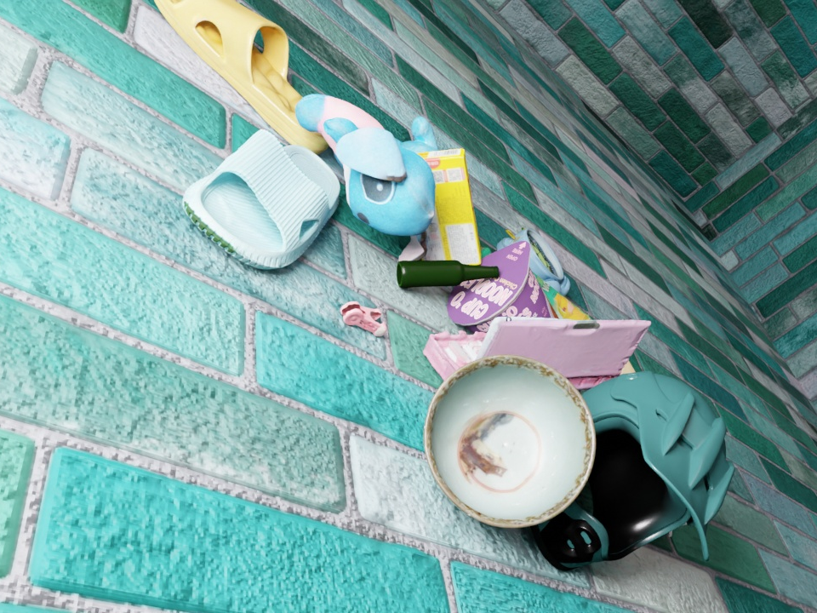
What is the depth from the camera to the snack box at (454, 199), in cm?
96.8
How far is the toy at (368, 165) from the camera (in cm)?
88.4
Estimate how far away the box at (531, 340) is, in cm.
88.4
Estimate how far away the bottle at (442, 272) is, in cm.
93.5
